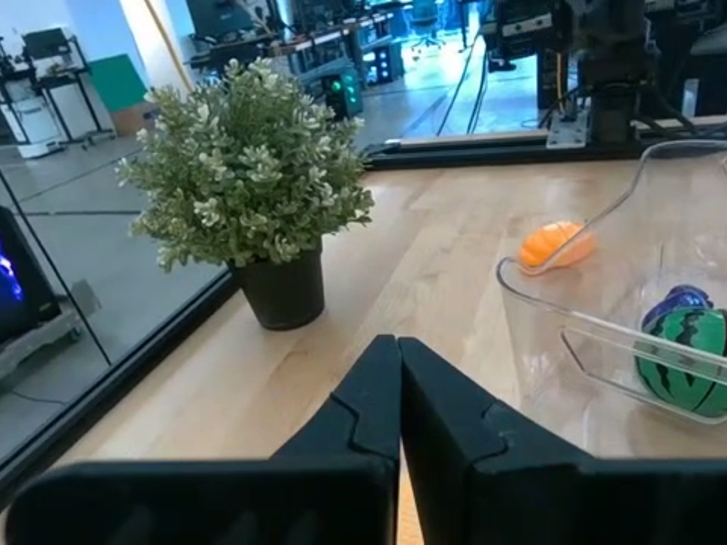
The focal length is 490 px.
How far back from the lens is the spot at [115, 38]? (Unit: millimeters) approx. 4976 mm
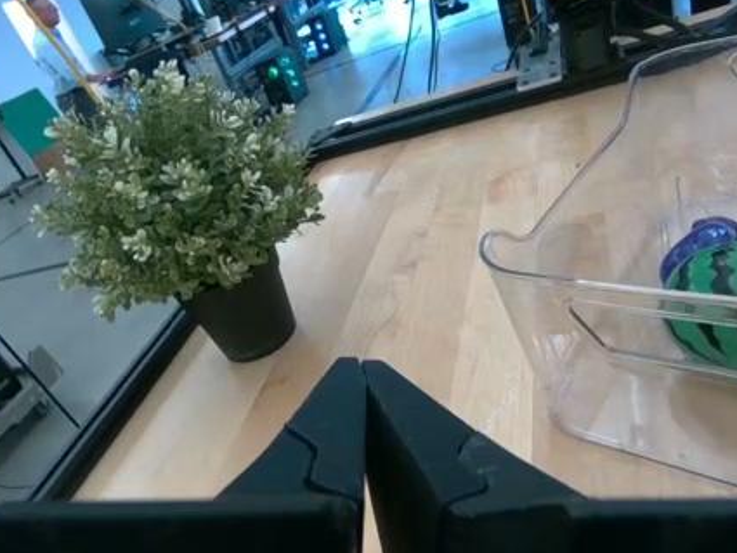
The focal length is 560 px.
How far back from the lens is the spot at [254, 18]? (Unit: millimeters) approx. 4506 mm
